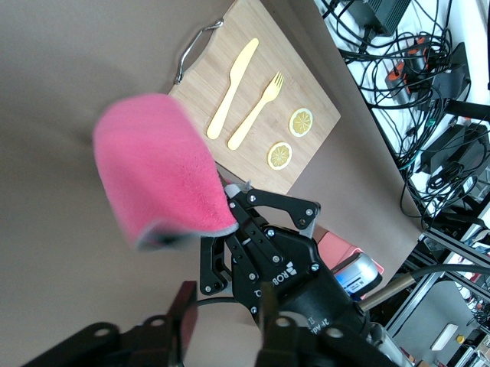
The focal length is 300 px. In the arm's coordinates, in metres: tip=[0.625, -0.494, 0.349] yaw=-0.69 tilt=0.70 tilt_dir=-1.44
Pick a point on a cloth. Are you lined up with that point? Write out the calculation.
Cloth: at (158, 172)
Going straight down, the gripper lands at: (173, 218)
Error right in the image ≈ 0.002 m
Error up in the image ≈ 0.026 m
Image right, in the arm's axes = (cos(yaw), sin(yaw)) = (cos(-0.69), sin(-0.69)) = (0.771, -0.637)
Image up, in the arm's axes = (-sin(yaw), cos(yaw)) = (0.637, 0.771)
Move = error right × image right + error up × image up = 0.002 × (0.771, -0.637) + 0.026 × (0.637, 0.771) = (0.018, 0.019) m
Target = tip + move = (0.625, -0.494) + (0.018, 0.019) = (0.643, -0.475) m
Distance to move = √(0.018² + 0.019²) = 0.026 m
Lined up (within 0.02 m)? 0.026 ≥ 0.02, so no
